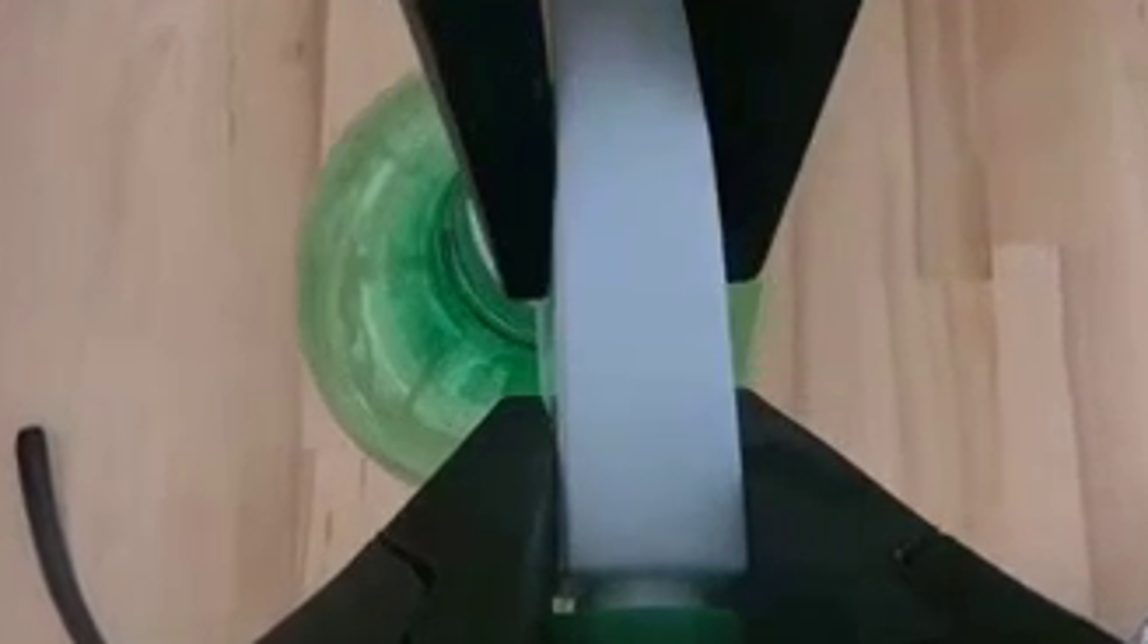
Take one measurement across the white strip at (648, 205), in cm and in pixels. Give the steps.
Physical size ≈ 1.3 cm
Endpoints: (553, 213), (714, 201)
Size in the image = √((714 - 553)² + (213 - 201)²) = 161 px
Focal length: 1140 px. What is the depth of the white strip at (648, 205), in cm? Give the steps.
Distance from the camera = focal length × physical size / size in the image = 1140 × 1.3 / 161 = 9.2 cm
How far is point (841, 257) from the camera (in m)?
0.385
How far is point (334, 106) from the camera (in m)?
0.399
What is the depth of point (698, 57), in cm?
10.8
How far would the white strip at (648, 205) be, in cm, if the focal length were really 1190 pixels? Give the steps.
Distance from the camera = focal length × physical size / size in the image = 1190 × 1.3 / 161 = 9.6 cm
